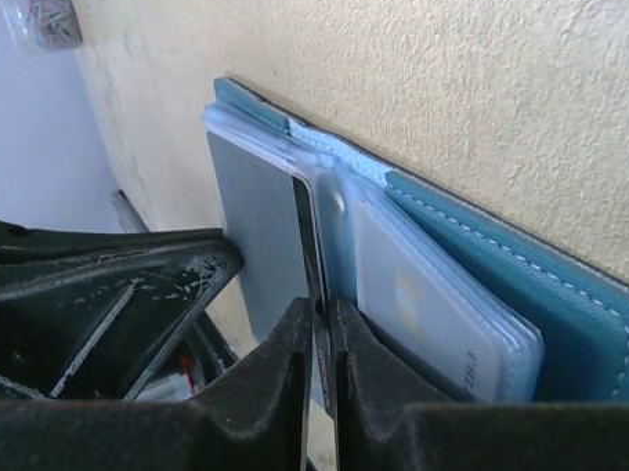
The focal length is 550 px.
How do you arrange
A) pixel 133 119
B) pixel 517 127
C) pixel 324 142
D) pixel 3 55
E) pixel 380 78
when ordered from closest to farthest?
1. pixel 517 127
2. pixel 380 78
3. pixel 324 142
4. pixel 133 119
5. pixel 3 55

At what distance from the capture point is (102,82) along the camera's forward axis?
478mm

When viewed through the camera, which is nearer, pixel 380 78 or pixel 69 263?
pixel 380 78

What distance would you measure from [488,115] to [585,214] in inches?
0.84

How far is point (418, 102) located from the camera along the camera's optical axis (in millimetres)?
98

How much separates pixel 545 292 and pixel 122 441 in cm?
6.8

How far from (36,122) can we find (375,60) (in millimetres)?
635

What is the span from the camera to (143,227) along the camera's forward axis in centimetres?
57.1

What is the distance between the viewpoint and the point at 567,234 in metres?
0.077

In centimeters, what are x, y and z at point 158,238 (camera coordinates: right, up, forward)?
(-5.4, -0.1, 18.8)

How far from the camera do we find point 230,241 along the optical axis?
0.190m

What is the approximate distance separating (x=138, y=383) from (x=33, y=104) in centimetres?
54.7

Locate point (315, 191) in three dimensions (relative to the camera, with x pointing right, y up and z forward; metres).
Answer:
(0.000, 0.010, 0.129)

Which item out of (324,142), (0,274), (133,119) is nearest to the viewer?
(324,142)

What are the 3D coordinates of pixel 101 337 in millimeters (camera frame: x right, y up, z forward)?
(-72, -35, 183)

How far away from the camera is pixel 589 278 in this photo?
0.074 metres

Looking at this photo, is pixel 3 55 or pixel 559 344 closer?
pixel 559 344

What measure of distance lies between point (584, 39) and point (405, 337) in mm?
66

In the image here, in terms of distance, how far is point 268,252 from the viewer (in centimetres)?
16.6

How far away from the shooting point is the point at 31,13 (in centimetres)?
47.9

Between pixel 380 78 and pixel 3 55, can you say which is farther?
pixel 3 55

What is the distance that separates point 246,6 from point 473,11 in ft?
0.291

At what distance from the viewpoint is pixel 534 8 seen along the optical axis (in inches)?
2.77
